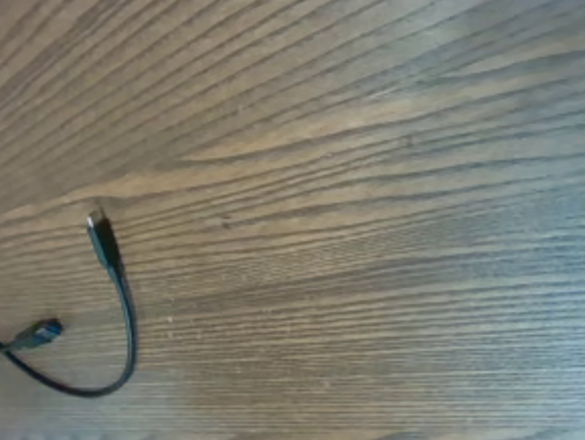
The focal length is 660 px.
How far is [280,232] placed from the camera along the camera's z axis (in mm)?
315

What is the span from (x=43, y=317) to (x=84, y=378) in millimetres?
48

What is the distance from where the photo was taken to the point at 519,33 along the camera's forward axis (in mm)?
233

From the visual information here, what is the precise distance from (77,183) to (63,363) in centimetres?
14.1

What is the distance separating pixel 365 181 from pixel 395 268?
1.66 inches

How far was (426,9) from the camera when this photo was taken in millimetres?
245

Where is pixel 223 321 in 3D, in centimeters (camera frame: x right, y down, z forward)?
(-3.7, 5.5, 35.6)

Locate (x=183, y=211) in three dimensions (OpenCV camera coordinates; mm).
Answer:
(-56, -4, 339)

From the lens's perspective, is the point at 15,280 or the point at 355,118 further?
the point at 15,280

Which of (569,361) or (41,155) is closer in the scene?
(569,361)

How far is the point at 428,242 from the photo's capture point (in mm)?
281

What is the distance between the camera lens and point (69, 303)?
41.2 cm

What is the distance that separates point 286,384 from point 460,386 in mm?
97

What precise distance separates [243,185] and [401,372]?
4.61 inches

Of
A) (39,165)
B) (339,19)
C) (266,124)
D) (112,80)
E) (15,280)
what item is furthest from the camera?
(15,280)

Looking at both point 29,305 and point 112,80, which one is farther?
point 29,305

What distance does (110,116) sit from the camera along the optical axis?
0.337 metres

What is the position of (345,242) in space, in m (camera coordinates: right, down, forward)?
(0.024, 0.010, 0.300)

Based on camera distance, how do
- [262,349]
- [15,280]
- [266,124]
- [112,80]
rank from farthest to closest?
[15,280]
[262,349]
[112,80]
[266,124]

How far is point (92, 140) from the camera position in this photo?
0.349 meters

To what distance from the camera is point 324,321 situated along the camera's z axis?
1.063ft

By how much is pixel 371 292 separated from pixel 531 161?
97 mm

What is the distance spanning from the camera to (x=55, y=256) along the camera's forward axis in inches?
15.78
